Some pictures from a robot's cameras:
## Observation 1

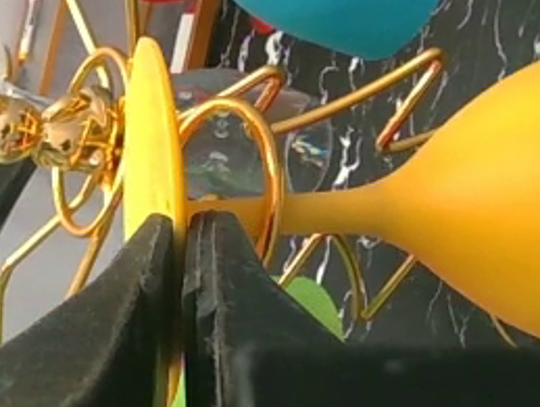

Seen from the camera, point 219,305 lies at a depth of 0.09 meters.
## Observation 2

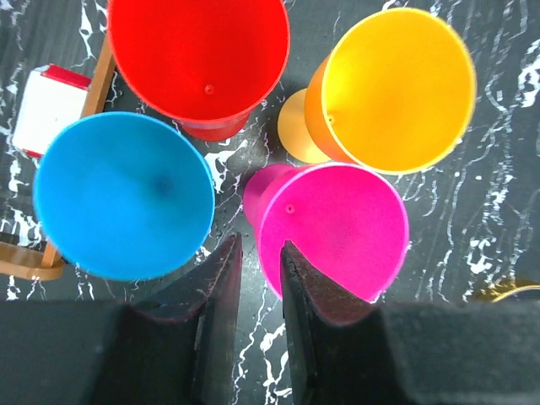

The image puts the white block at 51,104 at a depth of 0.28 meters.
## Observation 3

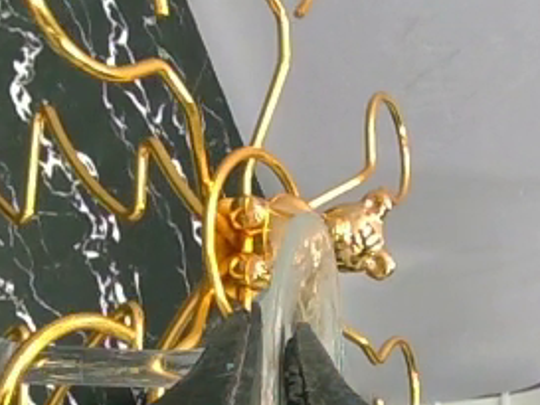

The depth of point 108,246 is 0.62 meters.
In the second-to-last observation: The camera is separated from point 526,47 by 0.35 meters.
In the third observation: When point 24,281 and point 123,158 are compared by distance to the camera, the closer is point 24,281.
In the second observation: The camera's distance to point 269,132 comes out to 0.33 meters.
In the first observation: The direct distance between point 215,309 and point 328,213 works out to 0.09 meters.
